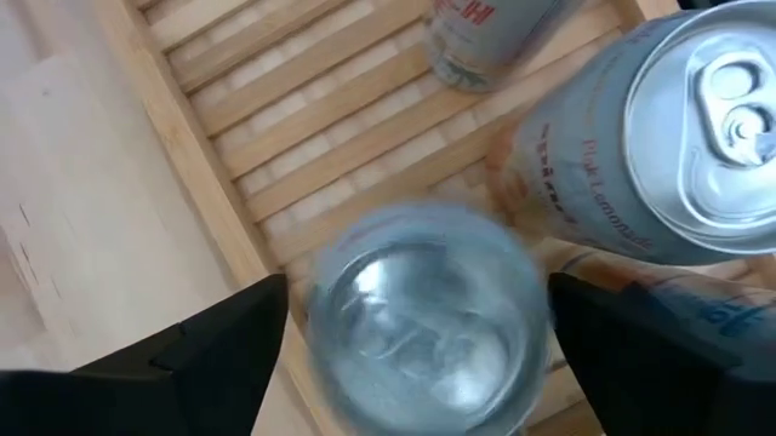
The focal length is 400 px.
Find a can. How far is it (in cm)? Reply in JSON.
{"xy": [632, 165], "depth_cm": 8.8}
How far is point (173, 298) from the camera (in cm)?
22.5
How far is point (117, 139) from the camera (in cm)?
22.4
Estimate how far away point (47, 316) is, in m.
0.230
